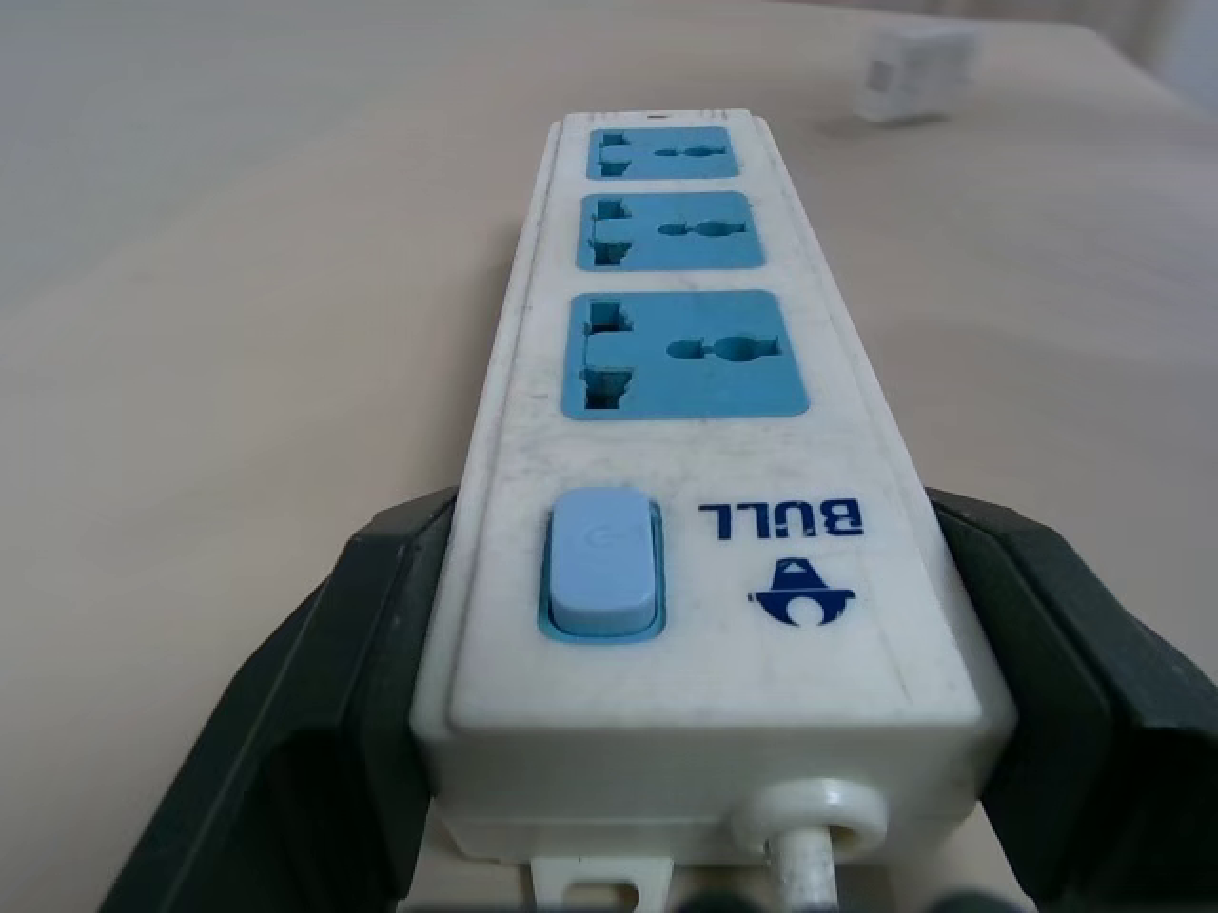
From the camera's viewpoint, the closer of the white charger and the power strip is the power strip.
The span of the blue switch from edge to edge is 12mm.
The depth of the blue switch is 77mm.
